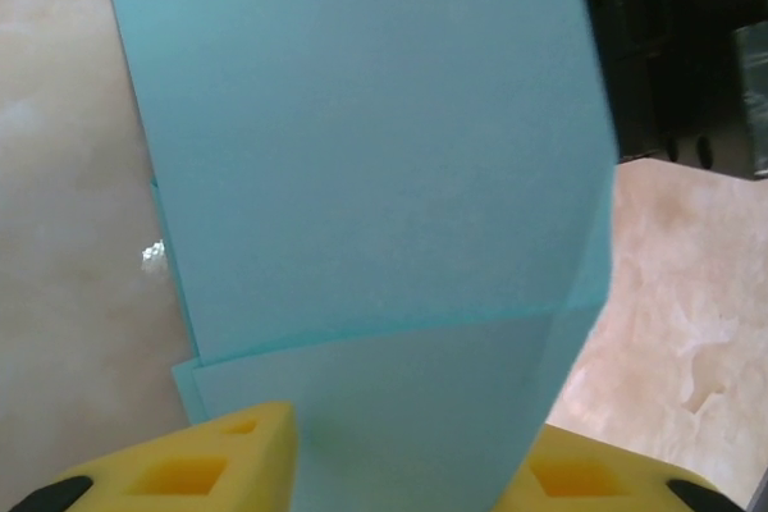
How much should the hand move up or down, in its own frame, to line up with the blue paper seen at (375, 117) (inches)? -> It's 2.1 inches up.
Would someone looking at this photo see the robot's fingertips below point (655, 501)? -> No.
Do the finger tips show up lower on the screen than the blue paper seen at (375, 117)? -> Yes.
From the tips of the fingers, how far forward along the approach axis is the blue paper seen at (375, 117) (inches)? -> I'd say 0.7 inches.
